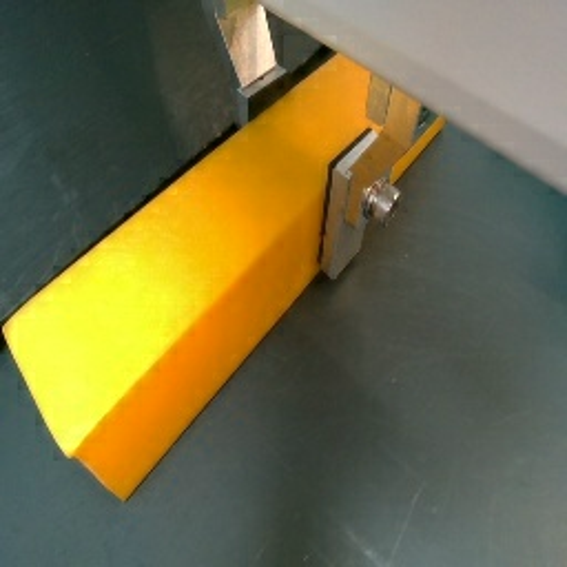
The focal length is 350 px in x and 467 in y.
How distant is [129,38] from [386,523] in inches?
7.05

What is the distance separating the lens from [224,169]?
0.115 metres

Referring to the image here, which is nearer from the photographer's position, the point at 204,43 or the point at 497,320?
the point at 497,320

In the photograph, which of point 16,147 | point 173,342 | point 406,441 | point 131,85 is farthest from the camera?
point 131,85

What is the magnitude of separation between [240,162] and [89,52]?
8.8 cm

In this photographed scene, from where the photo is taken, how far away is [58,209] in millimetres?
140

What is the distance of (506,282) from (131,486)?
5.85 inches

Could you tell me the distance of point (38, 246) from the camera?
0.136 meters

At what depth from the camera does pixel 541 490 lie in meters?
0.103

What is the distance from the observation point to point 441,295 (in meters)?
0.137

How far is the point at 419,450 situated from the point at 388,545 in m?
0.024

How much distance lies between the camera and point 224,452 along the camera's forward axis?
0.112 m

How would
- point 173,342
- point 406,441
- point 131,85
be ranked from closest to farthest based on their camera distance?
1. point 173,342
2. point 406,441
3. point 131,85

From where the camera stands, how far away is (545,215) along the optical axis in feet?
0.511

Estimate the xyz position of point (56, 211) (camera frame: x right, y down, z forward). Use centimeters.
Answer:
(-9.0, -2.3, 14.0)

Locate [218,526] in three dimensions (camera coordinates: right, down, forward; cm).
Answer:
(-1.7, 5.3, 10.2)

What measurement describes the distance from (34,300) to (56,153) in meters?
0.070

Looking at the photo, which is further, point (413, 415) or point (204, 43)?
point (204, 43)

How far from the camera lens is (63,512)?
10.6 centimetres

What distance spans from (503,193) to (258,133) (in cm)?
12.2

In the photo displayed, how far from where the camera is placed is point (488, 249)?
5.83 inches

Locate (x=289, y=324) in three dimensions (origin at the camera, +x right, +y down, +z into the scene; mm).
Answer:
(5, 11, 134)
